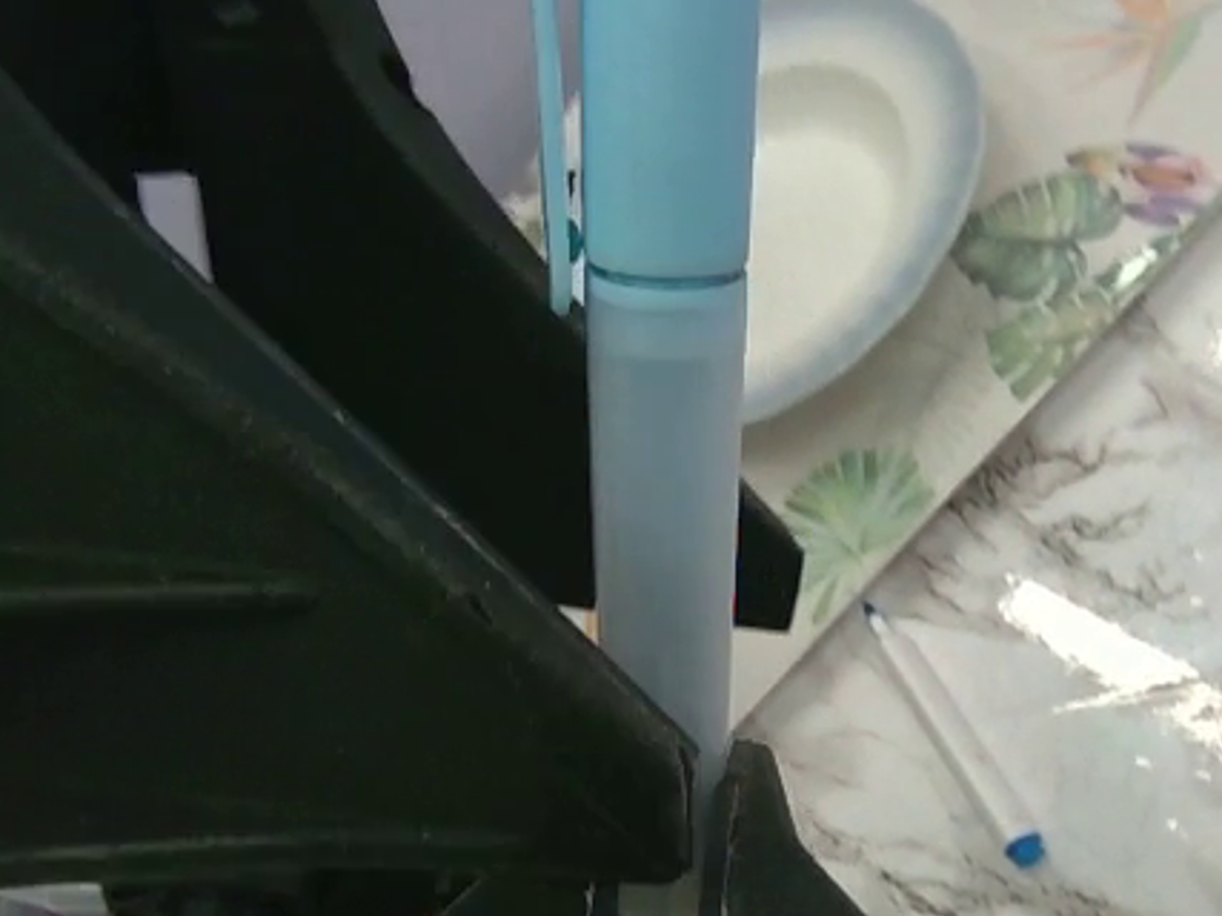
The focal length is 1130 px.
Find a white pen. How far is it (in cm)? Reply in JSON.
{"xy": [1017, 828], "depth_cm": 35.5}
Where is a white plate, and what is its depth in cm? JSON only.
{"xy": [871, 98], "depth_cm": 45.1}
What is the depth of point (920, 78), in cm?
42.9
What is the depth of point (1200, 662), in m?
0.35
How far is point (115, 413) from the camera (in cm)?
7.7
